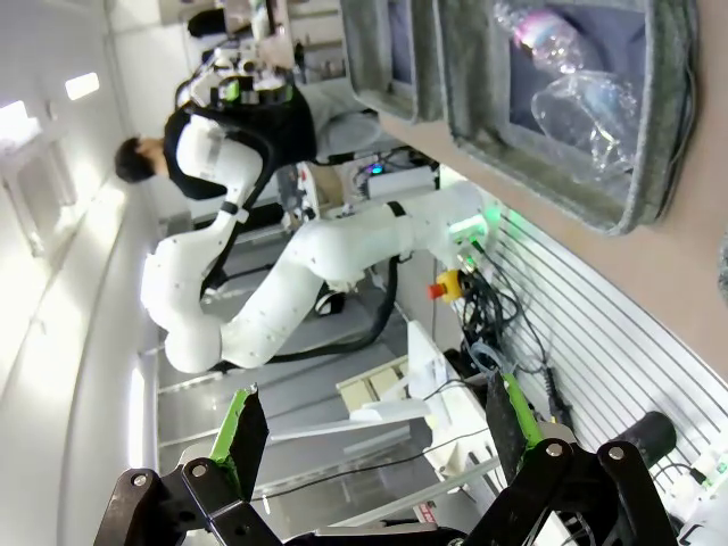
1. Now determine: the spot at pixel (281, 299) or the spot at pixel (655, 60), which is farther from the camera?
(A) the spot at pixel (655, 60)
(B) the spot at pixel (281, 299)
B
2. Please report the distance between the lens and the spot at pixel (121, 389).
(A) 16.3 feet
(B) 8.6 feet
B
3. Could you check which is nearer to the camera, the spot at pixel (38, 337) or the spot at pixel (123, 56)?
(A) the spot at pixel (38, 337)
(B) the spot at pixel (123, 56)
A
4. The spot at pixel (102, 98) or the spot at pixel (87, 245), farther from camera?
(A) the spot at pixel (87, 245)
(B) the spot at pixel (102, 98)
B
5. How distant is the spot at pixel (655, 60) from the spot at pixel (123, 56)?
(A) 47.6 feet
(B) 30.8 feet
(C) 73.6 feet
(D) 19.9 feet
D
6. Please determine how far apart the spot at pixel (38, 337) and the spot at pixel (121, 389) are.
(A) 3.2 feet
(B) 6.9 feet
A
